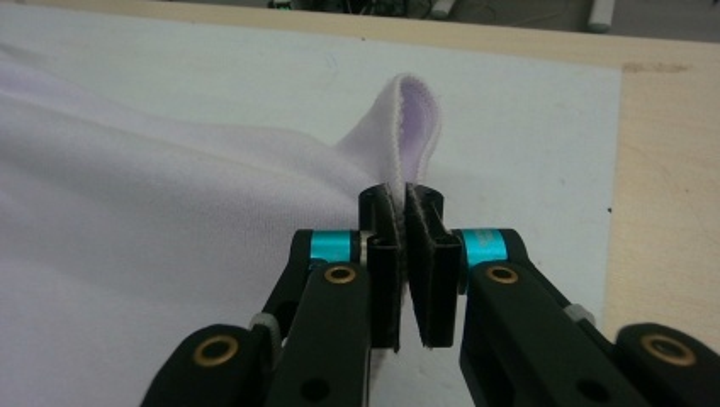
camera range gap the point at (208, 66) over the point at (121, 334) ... 14.3 cm
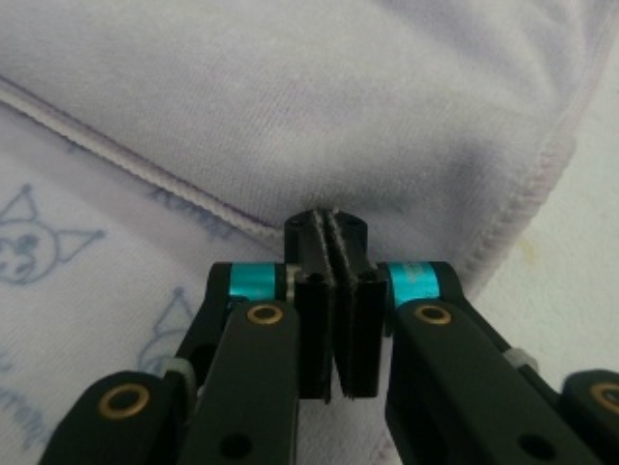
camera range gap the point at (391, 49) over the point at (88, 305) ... 6.8 cm
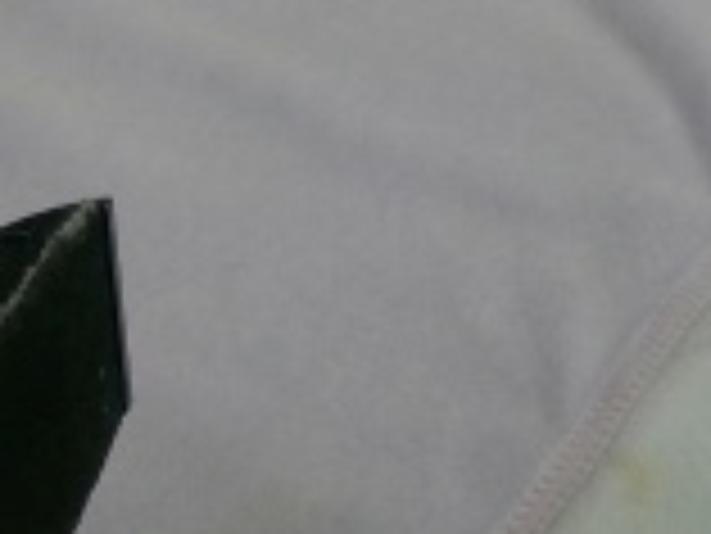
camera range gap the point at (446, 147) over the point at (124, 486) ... 5.6 cm
